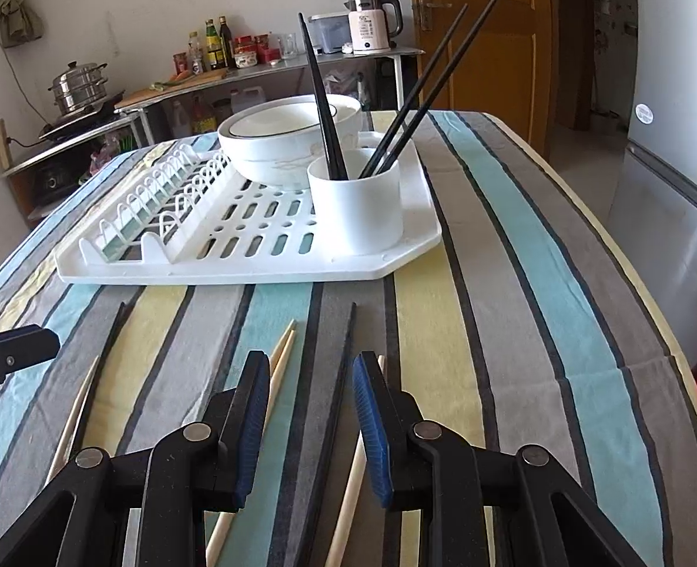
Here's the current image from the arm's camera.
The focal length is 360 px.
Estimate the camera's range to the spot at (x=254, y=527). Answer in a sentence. The spot at (x=254, y=527) sits about 139 millimetres away.
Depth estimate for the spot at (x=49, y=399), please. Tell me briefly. 188 millimetres or so.
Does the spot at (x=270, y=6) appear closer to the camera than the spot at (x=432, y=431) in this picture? No.
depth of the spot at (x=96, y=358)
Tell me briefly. About 216 millimetres.
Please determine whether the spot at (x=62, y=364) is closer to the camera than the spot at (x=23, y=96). Yes.
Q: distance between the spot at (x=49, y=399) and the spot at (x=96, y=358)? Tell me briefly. Roughly 52 millimetres in a straight line.
